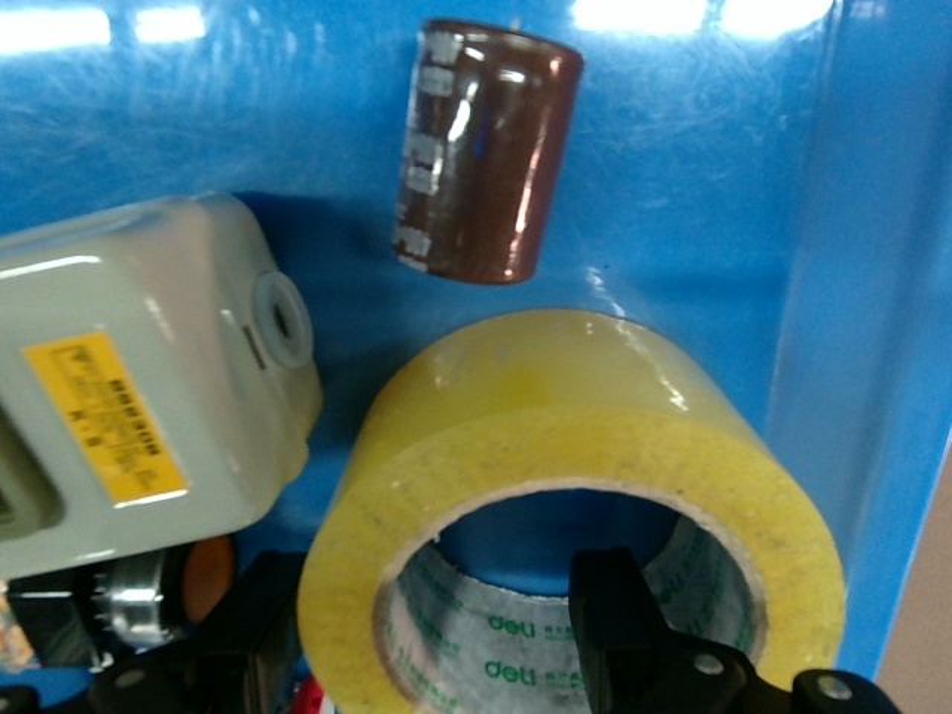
<question>How should I move — left/right, up/down — so the gripper aims at the blue tray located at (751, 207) (centimeters)? Number only. Positive means right and up.</question>
<answer>+7.1, +10.0</answer>
<question>How should I move — left/right, up/down — so the gripper aims at the tape located at (537, 400) (centimeters)? Number only. Use signs: + is right and up.</question>
<answer>+2.0, +6.2</answer>
<question>How should I move — left/right, up/down — so the gripper aims at the dark cylinder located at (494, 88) (centimeters)? Number only. Use signs: + is right and up.</question>
<answer>+1.3, +11.3</answer>
